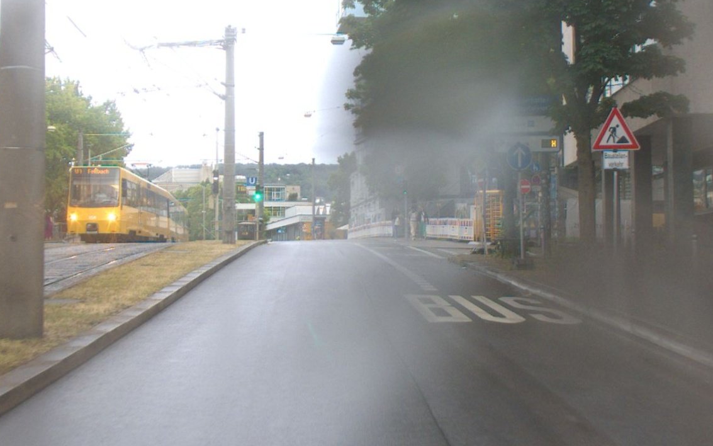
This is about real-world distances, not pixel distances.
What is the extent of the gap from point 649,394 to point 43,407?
4.63m

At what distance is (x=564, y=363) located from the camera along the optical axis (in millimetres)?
9447

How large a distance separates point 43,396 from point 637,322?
7.70 meters

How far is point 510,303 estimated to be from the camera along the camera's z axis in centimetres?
1509

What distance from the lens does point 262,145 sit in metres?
65.0

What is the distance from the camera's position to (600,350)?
1046 cm

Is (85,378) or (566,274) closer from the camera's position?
(85,378)

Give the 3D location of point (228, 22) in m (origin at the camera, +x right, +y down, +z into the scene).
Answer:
(-4.72, -7.05, 37.19)

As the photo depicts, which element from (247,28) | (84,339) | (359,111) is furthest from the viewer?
(359,111)

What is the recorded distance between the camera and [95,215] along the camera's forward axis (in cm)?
4653

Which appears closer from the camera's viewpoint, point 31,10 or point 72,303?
point 31,10

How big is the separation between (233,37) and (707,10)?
1951 centimetres

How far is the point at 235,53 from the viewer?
3764cm

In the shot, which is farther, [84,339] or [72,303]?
[72,303]

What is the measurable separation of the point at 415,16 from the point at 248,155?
46.1 metres

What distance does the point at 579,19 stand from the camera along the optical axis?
21525mm

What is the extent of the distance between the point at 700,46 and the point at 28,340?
1775 cm

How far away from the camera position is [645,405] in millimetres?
7521

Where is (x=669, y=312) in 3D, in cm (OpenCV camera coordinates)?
(371, 100, 1220)

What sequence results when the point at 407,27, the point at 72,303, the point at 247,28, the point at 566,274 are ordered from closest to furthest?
the point at 72,303, the point at 566,274, the point at 407,27, the point at 247,28

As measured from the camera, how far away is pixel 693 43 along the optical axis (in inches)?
893

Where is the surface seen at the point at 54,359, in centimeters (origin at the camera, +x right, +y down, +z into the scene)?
(-253, 109, 849)

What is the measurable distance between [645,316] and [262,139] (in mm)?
53988
